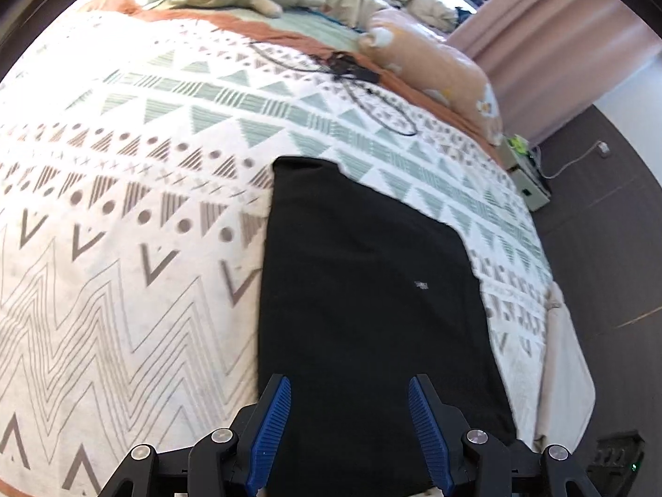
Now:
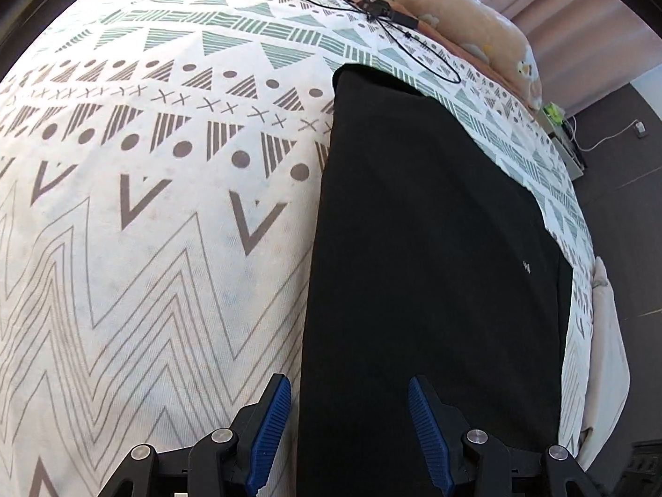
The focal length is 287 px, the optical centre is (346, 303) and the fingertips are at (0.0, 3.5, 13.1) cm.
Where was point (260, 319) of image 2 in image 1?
[243, 349]
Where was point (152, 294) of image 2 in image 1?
[172, 332]
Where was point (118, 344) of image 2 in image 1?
[149, 363]
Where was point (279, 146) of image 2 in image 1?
[254, 222]
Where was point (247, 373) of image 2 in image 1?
[235, 385]
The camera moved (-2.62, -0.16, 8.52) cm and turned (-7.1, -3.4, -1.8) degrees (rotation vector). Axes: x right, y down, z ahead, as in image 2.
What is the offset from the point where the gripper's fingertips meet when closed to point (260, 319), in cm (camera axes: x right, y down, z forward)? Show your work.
Match in image 1: (243, 349)
Lens distortion: small
Without the rotation = (243, 349) rotated by (7.1, 3.4, 1.8) degrees = (262, 310)
Disparity in y = 310 − 319 = -9 px, too small to triangulate
Depth by eye ≈ 16.3 cm
Right of the camera = (x − centre x) × depth / focal length = (260 − 346) × 16.3 / 287 = -4.9 cm
Down from the camera = (y − centre y) × depth / focal length = (319 − 303) × 16.3 / 287 = 0.9 cm
From the fingertips = (right, down, depth) − fingertips = (-4.9, 0.9, 16.3) − (0.0, 3.5, 13.1) = (-4.9, -2.6, 3.2) cm
Would closing now pinch that exact spot? no
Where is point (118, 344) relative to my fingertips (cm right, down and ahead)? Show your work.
Match in image 1: (149, 363)
Lens distortion: noticeable, but triangulation still works here
Without the rotation = (149, 363) rotated by (7.1, 3.4, 1.8) degrees = (175, 320)
Disparity in x = 175 − 118 = 57 px
Pixels from centre = 175 − 346 = -171 px
Depth = (focal length × move right − pixels from centre × move ahead) / disparity = (287 × (-2.62) − (-171) × 8.52) / 57 = (-751.94 − (-1456.92)) / 57 = 704.98 / 57 = 12.4 cm
Right of the camera ≈ -13.0 cm
Down from the camera ≈ 2.3 cm
From the fingertips = (right, down, depth) − fingertips = (-13.0, 2.3, 12.4) − (0.0, 3.5, 13.1) = (-13.0, -1.2, -0.7) cm
Would closing now pinch that exact spot? no
